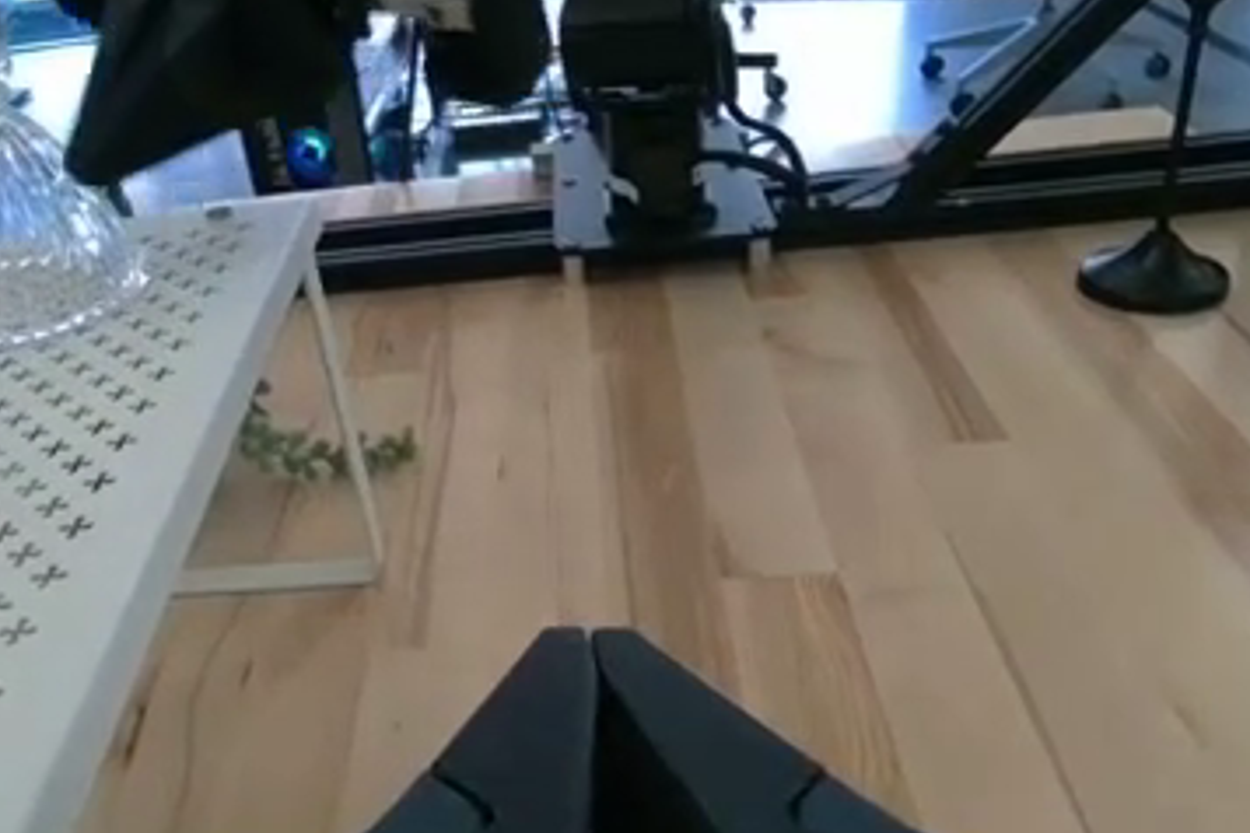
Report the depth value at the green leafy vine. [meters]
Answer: 0.537 m.
